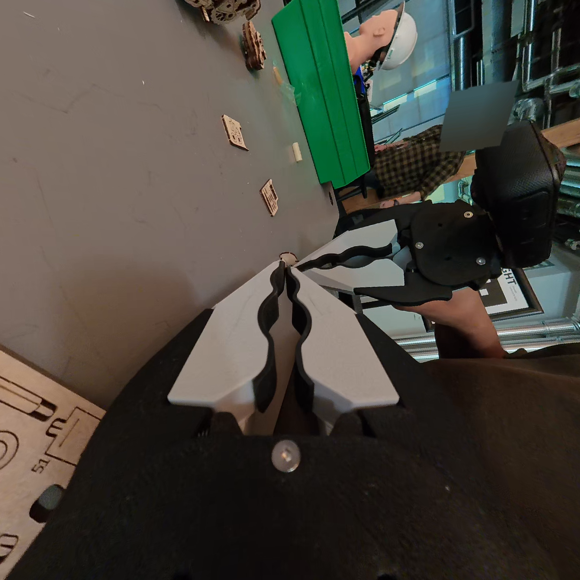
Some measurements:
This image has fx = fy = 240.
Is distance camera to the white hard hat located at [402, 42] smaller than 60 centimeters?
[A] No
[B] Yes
[A]
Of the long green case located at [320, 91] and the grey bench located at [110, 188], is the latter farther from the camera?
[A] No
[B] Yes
[A]
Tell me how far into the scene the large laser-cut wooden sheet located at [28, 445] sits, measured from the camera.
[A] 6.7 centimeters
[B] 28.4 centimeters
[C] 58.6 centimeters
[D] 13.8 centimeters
[A]
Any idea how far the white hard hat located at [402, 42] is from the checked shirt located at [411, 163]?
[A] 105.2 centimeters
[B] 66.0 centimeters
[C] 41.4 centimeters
[B]
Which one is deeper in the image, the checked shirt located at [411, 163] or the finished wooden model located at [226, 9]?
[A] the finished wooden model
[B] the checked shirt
[B]
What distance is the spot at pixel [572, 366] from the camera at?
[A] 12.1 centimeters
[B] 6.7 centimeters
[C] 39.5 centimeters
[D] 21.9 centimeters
[D]
